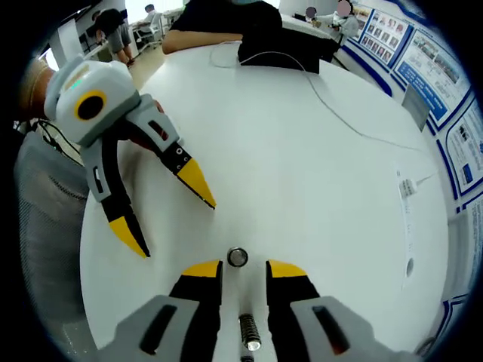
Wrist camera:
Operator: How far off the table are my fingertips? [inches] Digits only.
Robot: 1.4
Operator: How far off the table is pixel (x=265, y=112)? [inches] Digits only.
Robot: 0.0
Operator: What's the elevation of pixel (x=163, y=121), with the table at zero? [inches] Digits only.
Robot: 3.0
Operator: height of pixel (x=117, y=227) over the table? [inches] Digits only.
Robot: 1.9
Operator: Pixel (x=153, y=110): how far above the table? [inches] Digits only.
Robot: 3.2
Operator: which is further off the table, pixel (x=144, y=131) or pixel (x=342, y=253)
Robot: pixel (x=144, y=131)
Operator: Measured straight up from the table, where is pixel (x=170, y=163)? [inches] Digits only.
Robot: 2.3
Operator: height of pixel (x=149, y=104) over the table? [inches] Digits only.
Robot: 3.4
